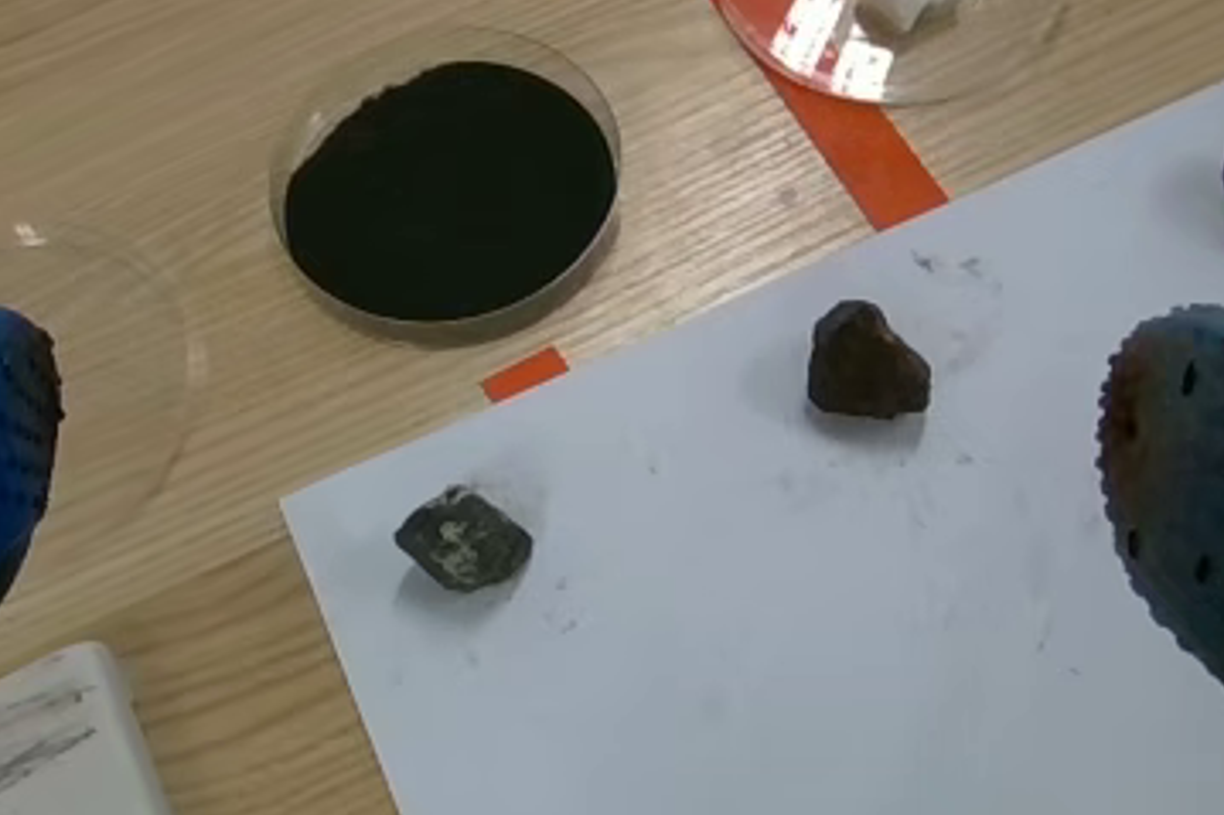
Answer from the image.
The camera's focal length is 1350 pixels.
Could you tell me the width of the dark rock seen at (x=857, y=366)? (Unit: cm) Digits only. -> 2.3
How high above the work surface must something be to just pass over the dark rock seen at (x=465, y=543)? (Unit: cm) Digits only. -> 2.3
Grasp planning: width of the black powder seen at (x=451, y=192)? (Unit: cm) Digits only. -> 7.9
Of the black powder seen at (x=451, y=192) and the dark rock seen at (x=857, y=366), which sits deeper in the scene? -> black powder
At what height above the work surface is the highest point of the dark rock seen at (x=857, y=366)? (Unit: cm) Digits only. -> 2.2
